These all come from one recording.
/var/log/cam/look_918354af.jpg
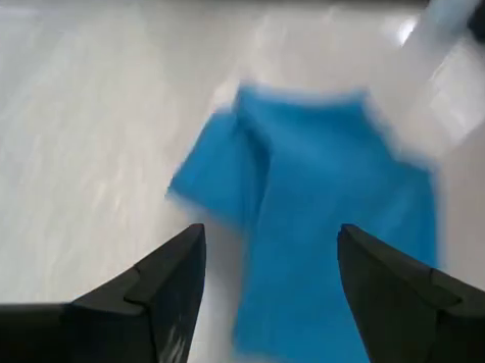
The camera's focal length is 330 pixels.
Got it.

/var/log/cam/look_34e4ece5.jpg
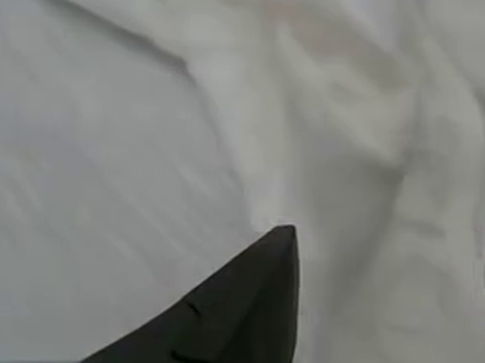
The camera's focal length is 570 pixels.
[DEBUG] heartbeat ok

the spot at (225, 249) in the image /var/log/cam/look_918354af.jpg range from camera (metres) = 0.232
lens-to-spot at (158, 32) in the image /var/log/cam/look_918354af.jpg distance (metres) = 0.348
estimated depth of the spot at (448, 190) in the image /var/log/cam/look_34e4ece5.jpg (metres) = 0.163
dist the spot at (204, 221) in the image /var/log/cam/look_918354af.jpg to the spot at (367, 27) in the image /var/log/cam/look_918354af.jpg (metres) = 0.338
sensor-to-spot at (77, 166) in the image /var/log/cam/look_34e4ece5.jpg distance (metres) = 0.189
